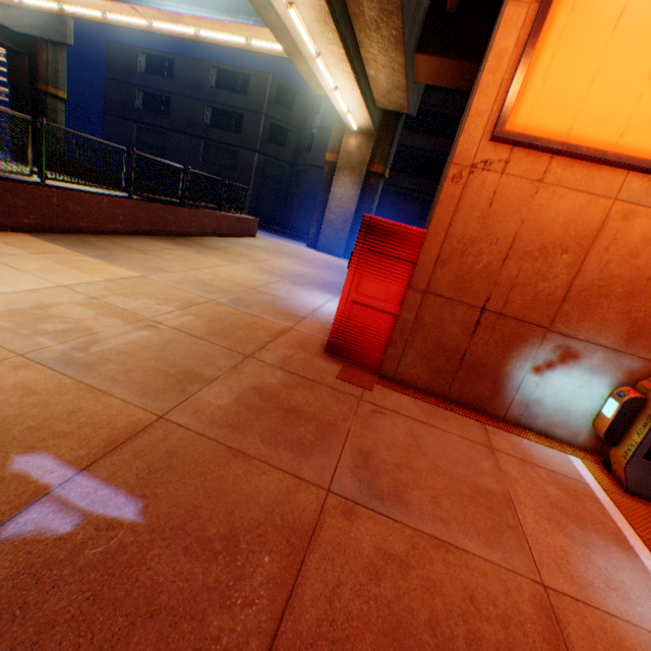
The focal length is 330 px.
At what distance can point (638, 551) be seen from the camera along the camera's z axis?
267 cm

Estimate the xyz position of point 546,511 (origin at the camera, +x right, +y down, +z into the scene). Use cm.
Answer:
(193, 162, 284)

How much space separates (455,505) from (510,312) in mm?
2377

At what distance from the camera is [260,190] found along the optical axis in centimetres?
3039

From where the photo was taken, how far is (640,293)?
3.54 m

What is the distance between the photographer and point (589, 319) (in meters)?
3.73

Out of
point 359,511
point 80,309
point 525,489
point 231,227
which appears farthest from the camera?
point 231,227

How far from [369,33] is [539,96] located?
26.9 ft

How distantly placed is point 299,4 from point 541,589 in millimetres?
10755

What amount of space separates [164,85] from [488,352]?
37.5 m

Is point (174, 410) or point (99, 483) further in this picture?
point (174, 410)

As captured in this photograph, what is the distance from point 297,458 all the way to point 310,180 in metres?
28.9

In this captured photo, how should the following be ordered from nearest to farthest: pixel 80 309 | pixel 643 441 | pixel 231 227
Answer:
pixel 643 441 → pixel 80 309 → pixel 231 227

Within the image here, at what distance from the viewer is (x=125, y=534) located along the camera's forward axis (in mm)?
1771

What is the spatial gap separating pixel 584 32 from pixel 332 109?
27636 millimetres

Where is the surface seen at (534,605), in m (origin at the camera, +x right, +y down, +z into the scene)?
(1.28, 1.72, 2.00)

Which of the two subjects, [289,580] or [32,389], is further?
[32,389]

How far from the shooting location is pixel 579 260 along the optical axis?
11.9 feet

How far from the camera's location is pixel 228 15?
1221 centimetres

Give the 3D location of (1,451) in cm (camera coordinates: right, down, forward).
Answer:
(-203, 79, 204)

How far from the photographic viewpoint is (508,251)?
378 centimetres

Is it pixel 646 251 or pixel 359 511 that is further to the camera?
pixel 646 251

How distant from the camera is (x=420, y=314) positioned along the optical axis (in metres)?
4.21
